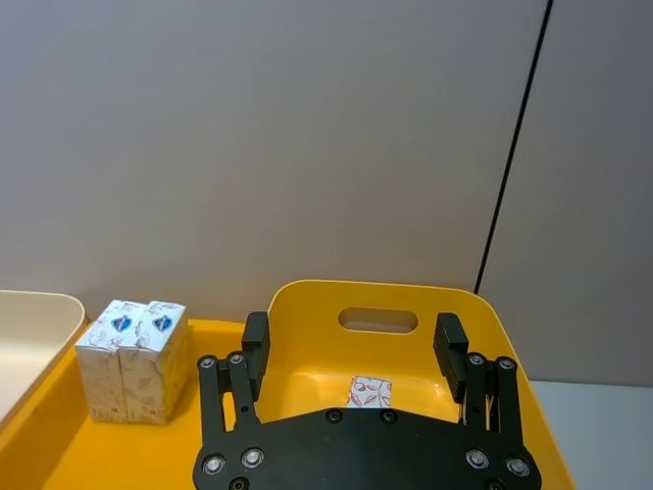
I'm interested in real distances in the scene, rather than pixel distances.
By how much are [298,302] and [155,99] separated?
0.714 feet

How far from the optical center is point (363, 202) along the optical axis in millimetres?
349

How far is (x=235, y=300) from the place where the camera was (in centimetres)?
41.3

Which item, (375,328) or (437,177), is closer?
(437,177)

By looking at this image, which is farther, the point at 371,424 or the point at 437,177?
the point at 437,177

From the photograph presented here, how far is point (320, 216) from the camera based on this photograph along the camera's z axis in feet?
1.176

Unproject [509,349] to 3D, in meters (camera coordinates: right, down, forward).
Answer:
(0.147, 0.085, 0.323)

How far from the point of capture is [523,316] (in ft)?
1.313

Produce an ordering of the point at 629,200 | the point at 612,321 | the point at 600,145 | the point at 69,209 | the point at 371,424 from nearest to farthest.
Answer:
1. the point at 371,424
2. the point at 600,145
3. the point at 629,200
4. the point at 69,209
5. the point at 612,321

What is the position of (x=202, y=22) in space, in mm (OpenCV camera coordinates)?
(-90, -158, 284)

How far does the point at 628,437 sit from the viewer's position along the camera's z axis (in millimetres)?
386

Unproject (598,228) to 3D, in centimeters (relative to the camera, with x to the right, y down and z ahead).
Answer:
(23.6, -1.4, 34.6)

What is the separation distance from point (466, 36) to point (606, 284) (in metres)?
0.265

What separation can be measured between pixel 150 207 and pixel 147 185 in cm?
2.2

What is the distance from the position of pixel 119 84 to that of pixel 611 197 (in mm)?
408

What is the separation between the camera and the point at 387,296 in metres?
0.394

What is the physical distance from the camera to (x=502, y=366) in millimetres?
143

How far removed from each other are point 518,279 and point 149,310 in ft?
1.129

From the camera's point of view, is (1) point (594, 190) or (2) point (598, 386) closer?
(1) point (594, 190)

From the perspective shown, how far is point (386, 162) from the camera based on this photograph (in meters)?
0.329

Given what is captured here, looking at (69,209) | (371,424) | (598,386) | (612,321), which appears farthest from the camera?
(598,386)

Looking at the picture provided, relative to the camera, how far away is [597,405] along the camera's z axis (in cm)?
41.5

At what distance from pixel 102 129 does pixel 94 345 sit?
7.01 inches
